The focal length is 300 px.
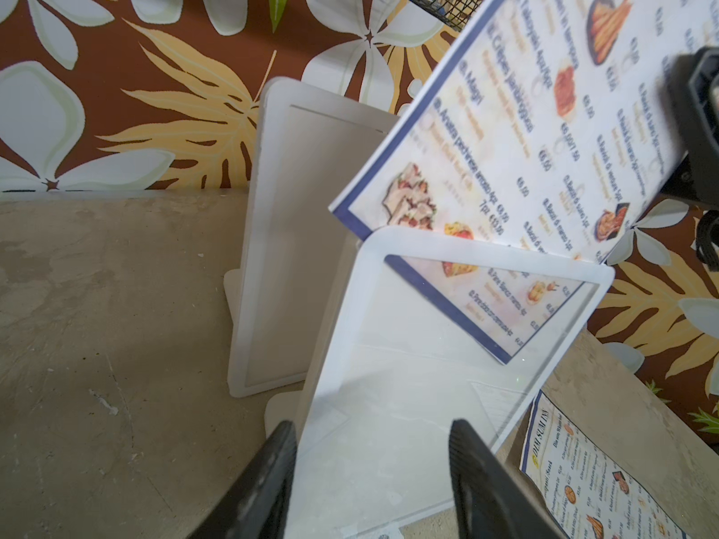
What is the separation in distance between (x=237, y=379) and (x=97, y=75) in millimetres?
303

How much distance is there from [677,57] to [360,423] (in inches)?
8.32

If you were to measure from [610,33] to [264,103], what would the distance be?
0.479ft

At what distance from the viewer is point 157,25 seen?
30.0cm

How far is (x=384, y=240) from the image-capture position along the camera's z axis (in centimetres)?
10.1

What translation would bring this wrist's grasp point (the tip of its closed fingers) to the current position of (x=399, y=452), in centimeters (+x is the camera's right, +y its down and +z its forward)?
(1.8, 5.1, 8.1)

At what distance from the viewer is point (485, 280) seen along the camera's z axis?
12.9 centimetres

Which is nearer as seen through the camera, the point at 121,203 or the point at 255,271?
the point at 255,271

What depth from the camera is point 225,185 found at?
0.46 meters

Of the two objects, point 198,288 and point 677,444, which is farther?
point 677,444

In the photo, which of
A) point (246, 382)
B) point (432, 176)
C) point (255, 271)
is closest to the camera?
point (432, 176)

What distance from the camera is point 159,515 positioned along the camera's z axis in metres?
0.19

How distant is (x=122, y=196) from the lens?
0.36m

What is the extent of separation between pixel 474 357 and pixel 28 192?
1.475 ft

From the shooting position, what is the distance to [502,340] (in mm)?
157

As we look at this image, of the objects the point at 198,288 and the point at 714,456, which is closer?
the point at 198,288

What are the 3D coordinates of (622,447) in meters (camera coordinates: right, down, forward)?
(0.353, 0.224, 0.385)

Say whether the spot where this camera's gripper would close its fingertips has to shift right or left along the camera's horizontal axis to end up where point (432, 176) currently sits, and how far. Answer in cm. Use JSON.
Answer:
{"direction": "right", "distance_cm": 1.9}

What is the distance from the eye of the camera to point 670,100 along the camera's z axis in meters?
0.13

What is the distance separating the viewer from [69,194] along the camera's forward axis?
0.34 metres

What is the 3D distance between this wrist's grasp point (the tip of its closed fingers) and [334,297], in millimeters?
46

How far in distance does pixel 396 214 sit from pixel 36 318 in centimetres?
29.1

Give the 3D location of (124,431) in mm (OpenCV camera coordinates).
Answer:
(-156, 101, 212)

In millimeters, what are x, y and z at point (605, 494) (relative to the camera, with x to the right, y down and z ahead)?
(276, 236, 323)

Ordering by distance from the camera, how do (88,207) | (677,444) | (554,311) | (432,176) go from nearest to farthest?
(432,176)
(554,311)
(88,207)
(677,444)

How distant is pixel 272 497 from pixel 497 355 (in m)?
0.13

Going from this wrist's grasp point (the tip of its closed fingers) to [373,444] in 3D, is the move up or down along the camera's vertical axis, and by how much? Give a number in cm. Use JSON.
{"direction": "down", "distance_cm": 3.8}
